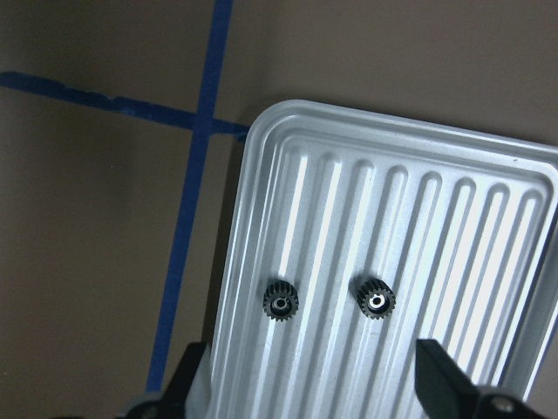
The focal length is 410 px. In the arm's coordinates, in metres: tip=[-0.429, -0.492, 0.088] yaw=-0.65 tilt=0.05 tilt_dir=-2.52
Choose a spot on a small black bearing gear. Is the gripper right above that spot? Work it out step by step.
Small black bearing gear: pixel (280, 297)
Spot straight below the gripper: (302, 279)
Error right in the picture ≈ -0.013 m
Error up in the picture ≈ -0.007 m
Picture right, in the arm's axes = (cos(yaw), sin(yaw)) = (cos(-0.65), sin(-0.65)) = (0.796, -0.605)
Picture up, in the arm's axes = (-sin(yaw), cos(yaw)) = (0.605, 0.796)
Move = error right × picture right + error up × picture up = -0.013 × (0.796, -0.605) + (-0.007) × (0.605, 0.796) = (-0.015, 0.002) m
Goal = tip + move = (-0.429, -0.492) + (-0.015, 0.002) = (-0.444, -0.490) m
Length of the move = √((-0.015)² + 0.002²) = 0.015 m
Lined up (within 0.02 m)? 0.015 < 0.02, so yes
